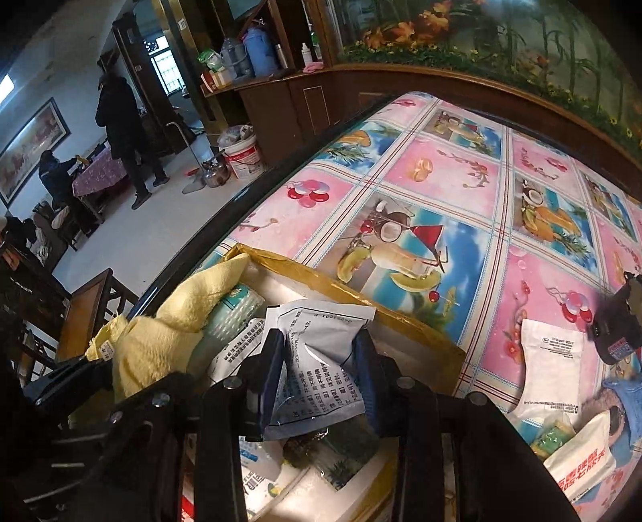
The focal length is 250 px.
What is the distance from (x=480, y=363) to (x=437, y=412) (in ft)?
0.34

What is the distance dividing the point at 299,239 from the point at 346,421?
0.518 feet

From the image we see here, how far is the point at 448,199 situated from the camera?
222mm

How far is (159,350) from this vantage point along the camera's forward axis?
0.11 metres

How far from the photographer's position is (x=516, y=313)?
143 millimetres

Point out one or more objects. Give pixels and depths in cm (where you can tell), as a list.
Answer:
- fruit-print tablecloth [450,177]: 24.2 cm
- blue cloth [626,406]
- black motor [618,329]
- white printed packet [317,353]: 10.7 cm

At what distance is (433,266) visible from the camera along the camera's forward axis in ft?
0.60

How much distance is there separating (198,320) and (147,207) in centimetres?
257.6

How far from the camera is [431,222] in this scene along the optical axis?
0.21 m

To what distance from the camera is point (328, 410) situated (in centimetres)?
9.9

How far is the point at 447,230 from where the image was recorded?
200 mm

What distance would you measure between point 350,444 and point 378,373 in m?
0.07

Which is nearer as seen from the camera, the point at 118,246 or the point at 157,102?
the point at 118,246

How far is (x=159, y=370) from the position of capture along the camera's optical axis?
10.6cm

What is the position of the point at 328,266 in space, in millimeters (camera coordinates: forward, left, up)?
(203, -8, 5)

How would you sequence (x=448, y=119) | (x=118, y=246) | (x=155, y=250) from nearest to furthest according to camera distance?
1. (x=448, y=119)
2. (x=155, y=250)
3. (x=118, y=246)

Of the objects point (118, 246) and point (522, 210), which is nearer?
point (522, 210)

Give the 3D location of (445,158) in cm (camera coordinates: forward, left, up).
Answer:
(26.3, -16.2, 14.6)
